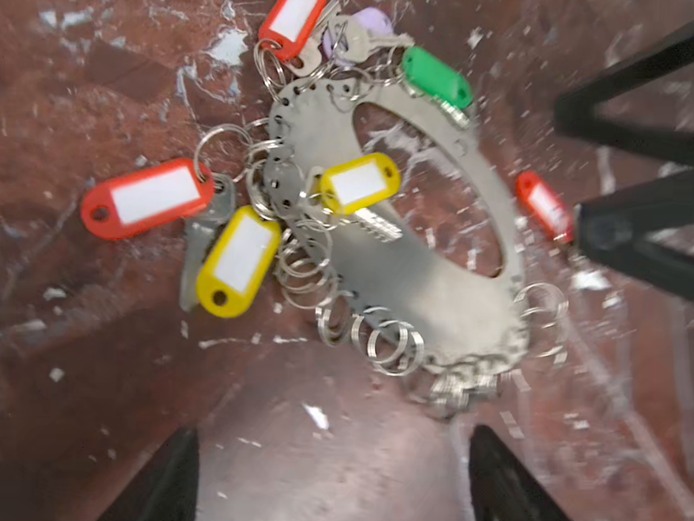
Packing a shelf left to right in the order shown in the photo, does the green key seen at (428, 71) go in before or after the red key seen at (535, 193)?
before
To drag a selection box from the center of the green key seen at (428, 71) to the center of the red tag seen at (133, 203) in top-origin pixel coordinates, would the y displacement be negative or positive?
positive
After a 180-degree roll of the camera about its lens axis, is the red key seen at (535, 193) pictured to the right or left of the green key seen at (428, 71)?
left
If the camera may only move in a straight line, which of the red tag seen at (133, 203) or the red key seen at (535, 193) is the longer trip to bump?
the red key
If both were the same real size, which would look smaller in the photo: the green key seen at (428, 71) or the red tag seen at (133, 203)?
the green key
